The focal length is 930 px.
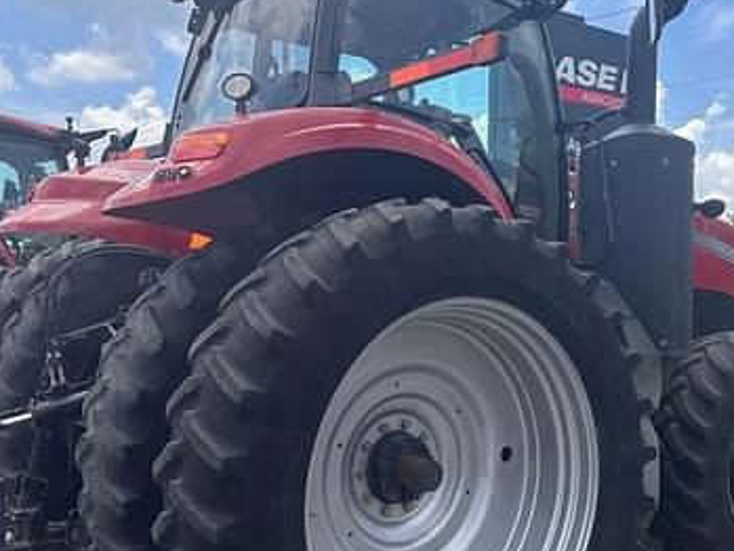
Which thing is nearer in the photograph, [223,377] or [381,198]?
[223,377]

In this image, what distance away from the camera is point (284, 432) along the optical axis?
7.02 feet

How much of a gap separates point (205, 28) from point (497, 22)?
1177mm

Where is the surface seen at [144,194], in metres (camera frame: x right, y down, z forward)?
(-0.59, -0.21, 2.48)

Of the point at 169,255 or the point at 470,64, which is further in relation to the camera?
the point at 169,255

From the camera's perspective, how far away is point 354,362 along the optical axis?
231cm

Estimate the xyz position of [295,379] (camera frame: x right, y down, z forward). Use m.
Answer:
(-0.17, 0.24, 2.17)

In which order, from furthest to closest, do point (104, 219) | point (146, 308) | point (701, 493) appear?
point (701, 493) → point (104, 219) → point (146, 308)

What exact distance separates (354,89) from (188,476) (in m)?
1.52

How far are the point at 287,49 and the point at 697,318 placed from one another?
8.93ft

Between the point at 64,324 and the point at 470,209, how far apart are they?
1.61m

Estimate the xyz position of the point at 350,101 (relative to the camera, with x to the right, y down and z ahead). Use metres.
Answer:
(-0.06, -0.58, 3.13)

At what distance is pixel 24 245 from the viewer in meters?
7.34

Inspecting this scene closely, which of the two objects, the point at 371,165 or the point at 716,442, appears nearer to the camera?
the point at 371,165

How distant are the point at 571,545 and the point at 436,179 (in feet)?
3.87

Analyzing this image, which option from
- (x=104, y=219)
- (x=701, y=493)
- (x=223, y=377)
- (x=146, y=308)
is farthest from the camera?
(x=701, y=493)

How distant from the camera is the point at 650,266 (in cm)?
391

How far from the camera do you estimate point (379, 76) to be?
3.14m

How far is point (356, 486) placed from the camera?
259 centimetres

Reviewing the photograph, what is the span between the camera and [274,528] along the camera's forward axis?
211cm

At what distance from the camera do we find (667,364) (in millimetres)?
3960

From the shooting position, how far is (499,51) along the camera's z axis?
2.72m

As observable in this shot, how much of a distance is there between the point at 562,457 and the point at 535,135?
4.95ft
